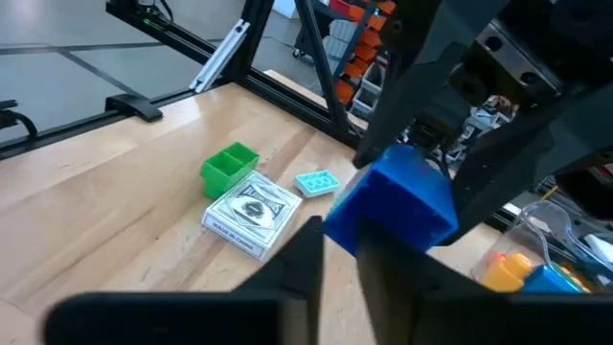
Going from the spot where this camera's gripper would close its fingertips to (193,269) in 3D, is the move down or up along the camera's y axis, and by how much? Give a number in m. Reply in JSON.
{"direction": "down", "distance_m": 0.057}

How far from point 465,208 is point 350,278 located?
223 mm

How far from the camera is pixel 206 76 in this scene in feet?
1.60

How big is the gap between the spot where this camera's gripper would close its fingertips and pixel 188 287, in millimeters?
169

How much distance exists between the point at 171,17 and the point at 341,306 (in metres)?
0.62

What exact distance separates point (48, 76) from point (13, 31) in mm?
584

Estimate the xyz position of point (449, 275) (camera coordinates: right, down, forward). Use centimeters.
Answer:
(2.9, 2.1, 6.3)

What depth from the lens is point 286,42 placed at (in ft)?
13.03

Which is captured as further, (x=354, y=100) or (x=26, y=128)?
(x=354, y=100)

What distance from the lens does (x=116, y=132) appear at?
327mm

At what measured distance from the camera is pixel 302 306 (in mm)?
48

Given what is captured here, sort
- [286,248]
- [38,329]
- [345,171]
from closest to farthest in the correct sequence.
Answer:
[286,248], [38,329], [345,171]

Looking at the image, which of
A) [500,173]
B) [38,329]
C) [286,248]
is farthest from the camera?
[38,329]

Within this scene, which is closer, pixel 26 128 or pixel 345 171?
pixel 26 128

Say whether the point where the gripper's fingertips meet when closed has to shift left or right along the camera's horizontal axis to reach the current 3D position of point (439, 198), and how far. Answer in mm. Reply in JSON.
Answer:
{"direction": "right", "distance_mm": 33}

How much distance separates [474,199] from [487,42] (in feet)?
0.22

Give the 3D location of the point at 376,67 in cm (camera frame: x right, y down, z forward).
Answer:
(49.8, -77.0, 223.9)

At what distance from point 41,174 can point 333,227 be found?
26.8 centimetres

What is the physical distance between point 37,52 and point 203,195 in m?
2.18

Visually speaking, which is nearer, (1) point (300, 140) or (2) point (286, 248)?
(2) point (286, 248)

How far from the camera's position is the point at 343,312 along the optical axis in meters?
0.27

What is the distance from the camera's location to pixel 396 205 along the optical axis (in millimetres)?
98

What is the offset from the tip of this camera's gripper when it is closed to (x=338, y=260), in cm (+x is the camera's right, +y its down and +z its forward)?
(2.1, 7.1, 21.1)

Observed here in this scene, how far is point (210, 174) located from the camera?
29.2cm

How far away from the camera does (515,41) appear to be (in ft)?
0.39

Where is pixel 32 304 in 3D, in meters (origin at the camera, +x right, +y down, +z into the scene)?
(-0.163, 0.077, 0.180)

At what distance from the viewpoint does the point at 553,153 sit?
104mm
